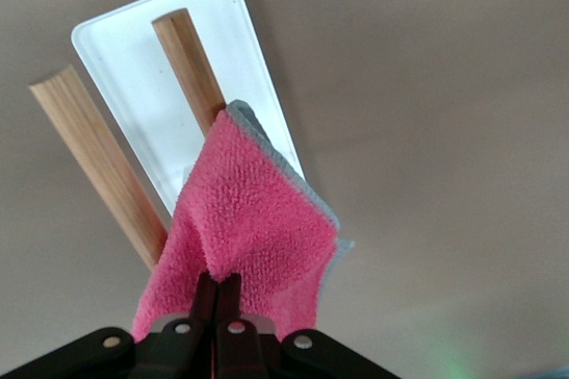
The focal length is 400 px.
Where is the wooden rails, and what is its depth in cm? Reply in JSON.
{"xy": [100, 161], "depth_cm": 13.6}
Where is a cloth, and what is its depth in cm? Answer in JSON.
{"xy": [247, 228], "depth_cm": 15.7}
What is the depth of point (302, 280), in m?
0.173
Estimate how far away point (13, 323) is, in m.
0.355
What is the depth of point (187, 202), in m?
0.156
